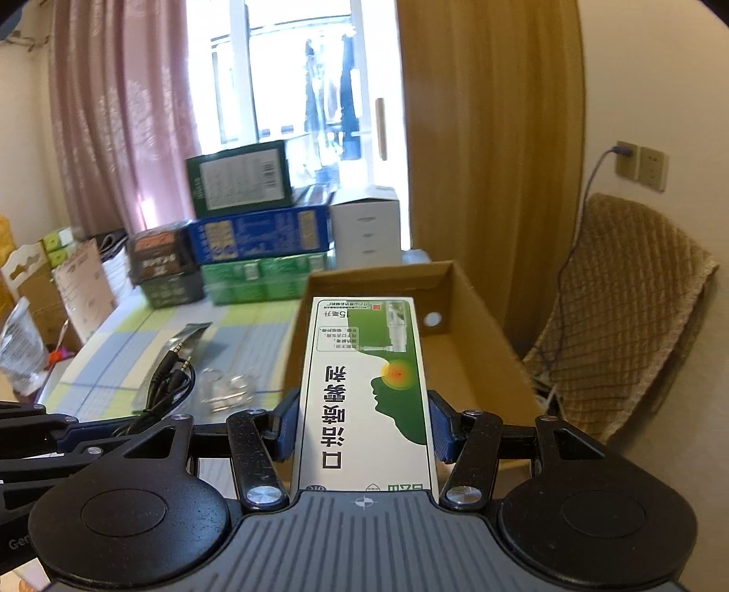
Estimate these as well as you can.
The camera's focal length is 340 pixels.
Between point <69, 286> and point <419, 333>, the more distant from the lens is point <69, 286>.
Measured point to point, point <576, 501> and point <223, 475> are 39.2 centimetres apart.
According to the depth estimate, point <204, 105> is 131.1 centimetres from the camera.
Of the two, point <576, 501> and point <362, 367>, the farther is point <362, 367>.
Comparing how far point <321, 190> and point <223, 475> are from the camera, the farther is point <321, 190>.
